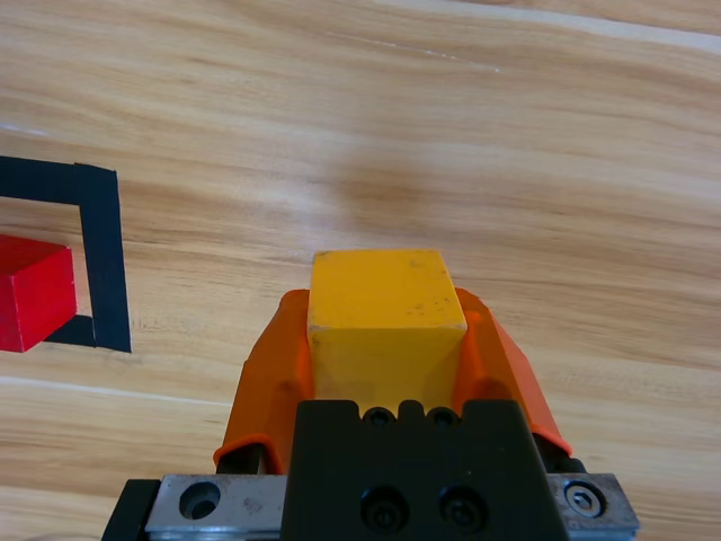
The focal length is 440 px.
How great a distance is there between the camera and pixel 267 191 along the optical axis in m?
0.21

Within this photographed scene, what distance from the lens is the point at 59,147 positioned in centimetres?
20.3

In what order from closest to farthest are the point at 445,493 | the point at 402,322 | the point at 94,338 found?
the point at 445,493
the point at 402,322
the point at 94,338

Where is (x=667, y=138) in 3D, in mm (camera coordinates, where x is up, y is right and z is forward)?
(64, 138, 196)

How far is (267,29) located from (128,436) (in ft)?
0.80

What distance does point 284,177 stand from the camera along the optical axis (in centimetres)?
20.7

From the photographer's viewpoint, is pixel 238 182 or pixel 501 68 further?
pixel 238 182

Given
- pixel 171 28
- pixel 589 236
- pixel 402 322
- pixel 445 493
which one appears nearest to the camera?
pixel 445 493

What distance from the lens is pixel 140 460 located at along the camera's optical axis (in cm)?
28.0

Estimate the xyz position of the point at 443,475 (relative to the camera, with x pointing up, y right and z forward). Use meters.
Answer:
(-0.031, 0.013, 0.070)

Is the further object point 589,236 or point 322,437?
point 589,236

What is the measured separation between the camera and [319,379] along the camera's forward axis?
0.13 m

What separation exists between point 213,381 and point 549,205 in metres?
0.20

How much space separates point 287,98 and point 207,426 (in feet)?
0.64

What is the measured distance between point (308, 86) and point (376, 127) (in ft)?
0.11

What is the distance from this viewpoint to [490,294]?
229 millimetres

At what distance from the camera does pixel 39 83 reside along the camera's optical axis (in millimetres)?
192

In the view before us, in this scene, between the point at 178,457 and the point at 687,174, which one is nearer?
the point at 687,174

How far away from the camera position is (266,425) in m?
0.09

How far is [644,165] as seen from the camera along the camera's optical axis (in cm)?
20.1

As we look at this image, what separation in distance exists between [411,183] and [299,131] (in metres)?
0.06

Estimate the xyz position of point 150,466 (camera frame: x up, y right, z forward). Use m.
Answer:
(-0.120, -0.135, 0.282)

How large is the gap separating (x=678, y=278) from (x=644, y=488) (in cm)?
14.9
